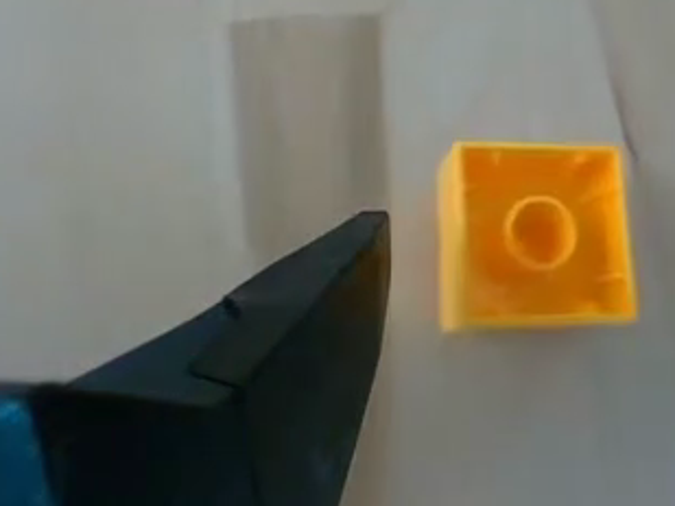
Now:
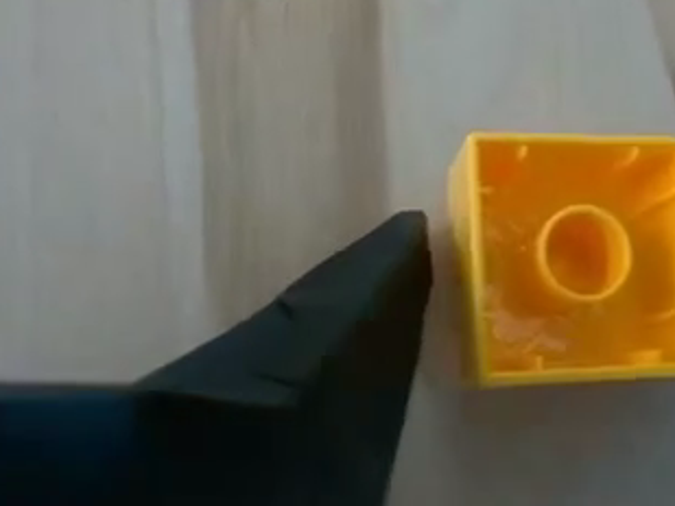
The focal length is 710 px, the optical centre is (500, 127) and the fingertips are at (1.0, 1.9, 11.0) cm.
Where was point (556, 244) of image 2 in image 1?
[520, 225]
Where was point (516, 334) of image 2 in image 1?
[489, 291]
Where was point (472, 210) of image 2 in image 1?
[457, 201]
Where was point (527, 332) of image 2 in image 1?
[497, 290]
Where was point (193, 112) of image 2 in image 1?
[235, 120]
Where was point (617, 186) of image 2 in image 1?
[566, 182]
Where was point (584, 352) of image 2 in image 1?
[540, 303]
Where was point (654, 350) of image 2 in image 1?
[593, 302]
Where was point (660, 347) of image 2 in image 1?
[597, 301]
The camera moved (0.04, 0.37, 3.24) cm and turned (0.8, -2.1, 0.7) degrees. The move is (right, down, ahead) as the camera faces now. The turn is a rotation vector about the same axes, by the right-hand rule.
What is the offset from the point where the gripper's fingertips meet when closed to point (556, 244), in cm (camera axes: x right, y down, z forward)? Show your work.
Match in image 1: (520, 225)
Lens distortion: small
With the camera's turn undone = (520, 225) rotated by (-0.8, 2.1, -0.7) degrees = (547, 235)
Parallax in x = 547 − 556 = -9 px, too small to triangulate
Depth ≈ 9.7 cm
Right of the camera = (x − centre x) × depth ÷ focal length = (556 − 500) × 9.7 ÷ 710 = 0.8 cm
Down from the camera = (y − centre y) × depth ÷ focal length = (244 − 127) × 9.7 ÷ 710 = 1.6 cm
From the fingertips = (right, down, depth) − fingertips = (0.8, 1.6, 9.7) − (1.0, 1.9, 11.0) = (-0.2, -0.3, -1.3) cm
If I closed now, would that point be between the fingertips? yes
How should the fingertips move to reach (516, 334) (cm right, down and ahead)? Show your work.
Match in image 1: (489, 291)
Lens distortion: small
With the camera's turn undone = (489, 291) rotated by (-0.8, 2.1, -0.7) degrees = (517, 301)
Parallax in y = 301 − 334 = -33 px
Pixels from centre = 301 − 127 = 174 px
Depth = (focal length × move down − pixels from centre × move ahead) ÷ parallax = (710 × 0.37 − 174 × 3.24) ÷ (-33) = (262.7 − 563.76) ÷ (-33) = -301.06 ÷ (-33) = 9.1 cm
Right of the camera = (x − centre x) × depth ÷ focal length = (516 − 500) × 9.1 ÷ 710 = 0.2 cm
Down from the camera = (y − centre y) × depth ÷ focal length = (334 − 127) × 9.1 ÷ 710 = 2.7 cm
From the fingertips = (right, down, depth) − fingertips = (0.2, 2.7, 9.1) − (1.0, 1.9, 11.0) = (-0.8, 0.8, -1.9) cm
If I closed now, would that point be between the fingertips? yes
